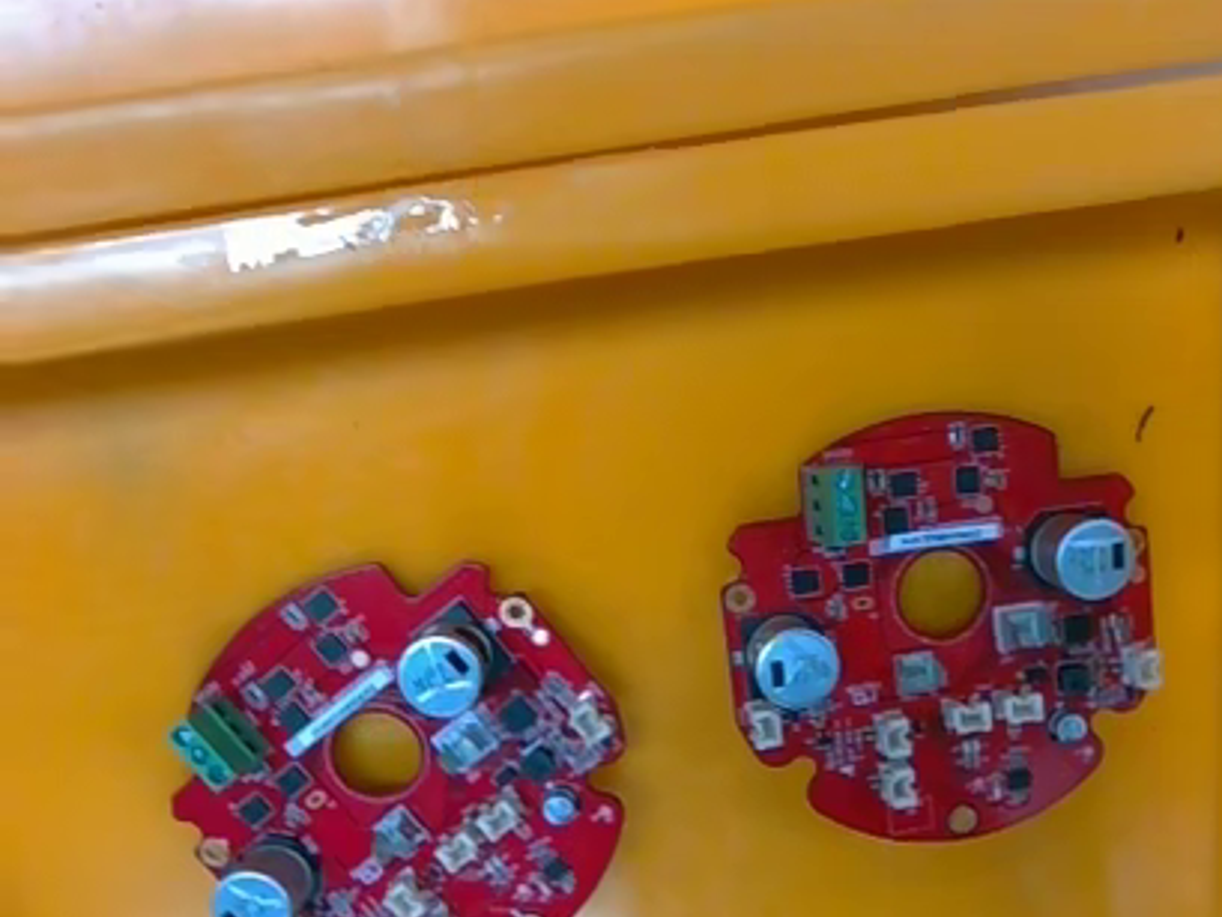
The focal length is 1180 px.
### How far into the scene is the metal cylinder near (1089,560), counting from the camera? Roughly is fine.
approx. 23 centimetres

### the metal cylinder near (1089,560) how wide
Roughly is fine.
approx. 2 centimetres

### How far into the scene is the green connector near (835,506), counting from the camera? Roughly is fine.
approx. 23 centimetres

